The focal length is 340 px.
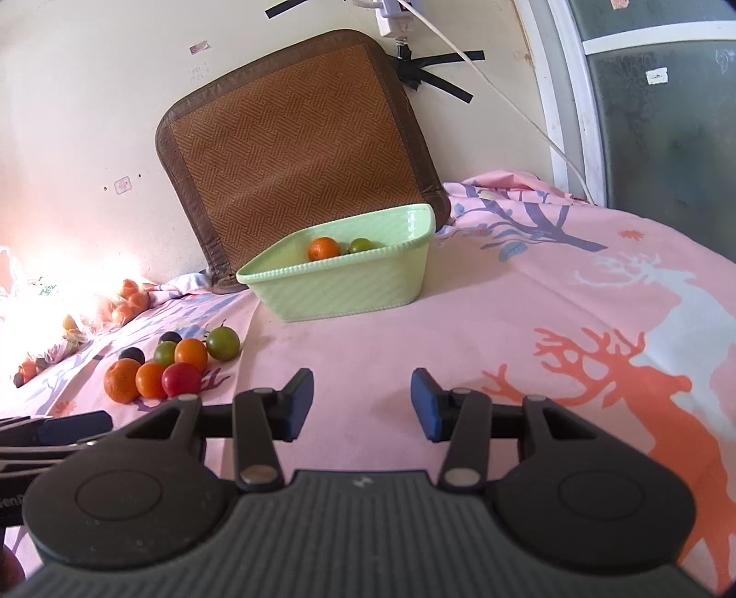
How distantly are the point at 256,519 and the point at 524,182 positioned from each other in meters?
0.568

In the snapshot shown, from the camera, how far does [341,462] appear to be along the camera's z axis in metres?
0.146

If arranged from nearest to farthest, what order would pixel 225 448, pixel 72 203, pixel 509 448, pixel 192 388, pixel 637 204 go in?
pixel 509 448 < pixel 225 448 < pixel 192 388 < pixel 637 204 < pixel 72 203

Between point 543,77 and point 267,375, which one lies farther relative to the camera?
point 543,77

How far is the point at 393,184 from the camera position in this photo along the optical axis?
49.8cm

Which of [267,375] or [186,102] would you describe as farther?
[186,102]

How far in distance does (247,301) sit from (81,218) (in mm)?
415

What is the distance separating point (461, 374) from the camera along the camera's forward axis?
7.08 inches

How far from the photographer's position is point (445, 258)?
337 millimetres

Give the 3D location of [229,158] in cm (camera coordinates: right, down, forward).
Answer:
(-19.5, -20.4, 46.2)

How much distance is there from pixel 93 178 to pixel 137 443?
2.005 ft

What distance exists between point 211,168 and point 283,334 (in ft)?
1.099

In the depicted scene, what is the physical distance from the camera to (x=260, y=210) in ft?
1.619

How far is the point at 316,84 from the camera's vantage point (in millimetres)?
430

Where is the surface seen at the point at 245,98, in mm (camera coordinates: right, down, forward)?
(-166, -287, 425)

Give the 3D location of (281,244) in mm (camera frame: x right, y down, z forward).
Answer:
(-88, -57, 379)

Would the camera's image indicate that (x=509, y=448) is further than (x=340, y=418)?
No

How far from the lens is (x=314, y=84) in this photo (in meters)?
0.430

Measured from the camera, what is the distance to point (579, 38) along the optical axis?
329mm

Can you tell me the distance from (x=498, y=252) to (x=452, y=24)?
425mm

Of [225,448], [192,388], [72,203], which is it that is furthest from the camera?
[72,203]

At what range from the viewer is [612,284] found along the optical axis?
208 mm

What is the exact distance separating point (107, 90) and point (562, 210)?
2.355ft
